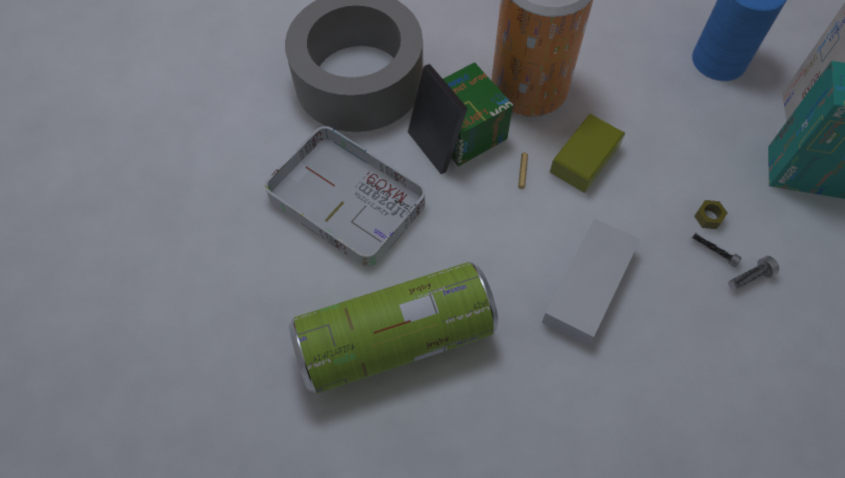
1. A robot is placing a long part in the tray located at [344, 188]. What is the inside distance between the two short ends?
Roughly 4.1in.
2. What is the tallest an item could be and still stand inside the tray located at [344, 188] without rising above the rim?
Roughly 0.6in.
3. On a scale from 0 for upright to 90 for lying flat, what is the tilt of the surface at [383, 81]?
Roughly 90°.
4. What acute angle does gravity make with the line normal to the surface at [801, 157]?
Roughly 90°.
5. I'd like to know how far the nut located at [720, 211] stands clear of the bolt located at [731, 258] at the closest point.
Roughly 0.4in.
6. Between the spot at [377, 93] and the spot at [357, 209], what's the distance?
Roughly 3.6in.
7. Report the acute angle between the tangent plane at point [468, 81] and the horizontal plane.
Roughly 0°.
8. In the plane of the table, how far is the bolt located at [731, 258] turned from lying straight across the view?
Roughly 38°.
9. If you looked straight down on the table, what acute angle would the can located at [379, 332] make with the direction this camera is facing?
Roughly 72°.
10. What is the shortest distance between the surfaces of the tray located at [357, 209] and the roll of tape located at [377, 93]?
Roughly 0.4in.
